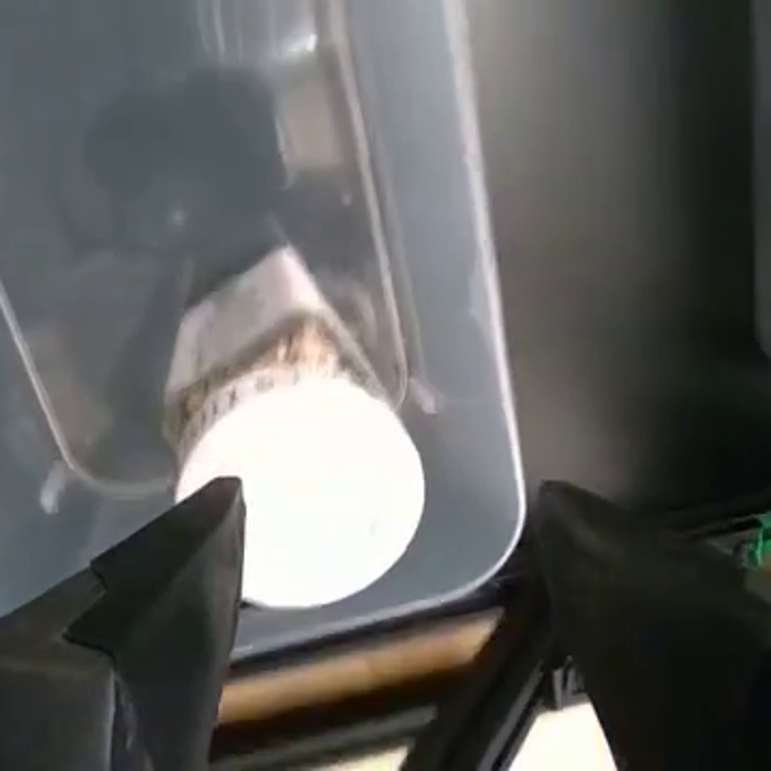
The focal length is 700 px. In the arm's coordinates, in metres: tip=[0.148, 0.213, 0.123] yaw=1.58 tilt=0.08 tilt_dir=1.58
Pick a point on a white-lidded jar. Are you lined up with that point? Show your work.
White-lidded jar: at (288, 463)
Where the gripper would land: (358, 412)
Offset right in the picture ≈ -0.015 m
Offset up in the picture ≈ -0.009 m
Picture right, in the arm's axes = (cos(yaw), sin(yaw)) = (cos(1.58), sin(1.58)) = (-0.009, 1.000)
Picture up, in the arm's axes = (-sin(yaw), cos(yaw)) = (-1.000, -0.009)
Move = offset right * picture right + offset up * picture up = -0.015 * (-0.009, 1.000) + (-0.009) * (-1.000, -0.009) = (0.009, -0.015) m
New position = tip + move = (0.148, 0.213) + (0.009, -0.015) = (0.157, 0.198) m
Length of the move = sqrt(0.009^2 + (-0.015)^2) = 0.017 m
Lined up (within 0.02 m)? 0.017 < 0.02, so yes
